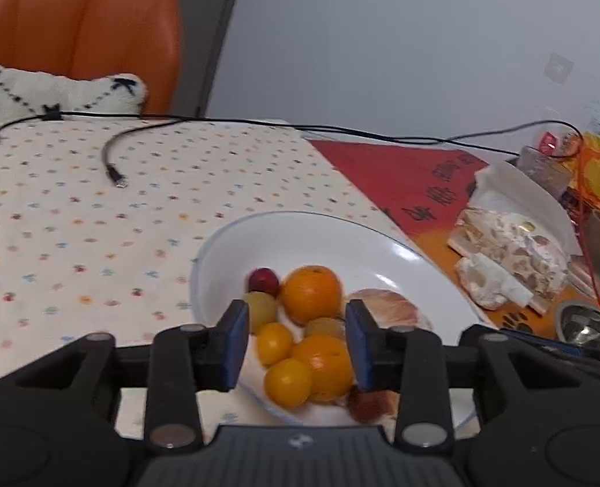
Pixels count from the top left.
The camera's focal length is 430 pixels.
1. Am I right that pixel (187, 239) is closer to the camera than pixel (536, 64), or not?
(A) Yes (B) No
(A) Yes
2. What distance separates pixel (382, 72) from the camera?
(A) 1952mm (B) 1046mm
(B) 1046mm
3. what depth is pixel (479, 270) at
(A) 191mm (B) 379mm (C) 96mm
(B) 379mm
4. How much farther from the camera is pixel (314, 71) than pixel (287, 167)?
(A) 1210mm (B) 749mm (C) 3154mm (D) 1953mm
(B) 749mm
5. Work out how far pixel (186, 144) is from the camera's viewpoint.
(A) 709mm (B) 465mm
(B) 465mm
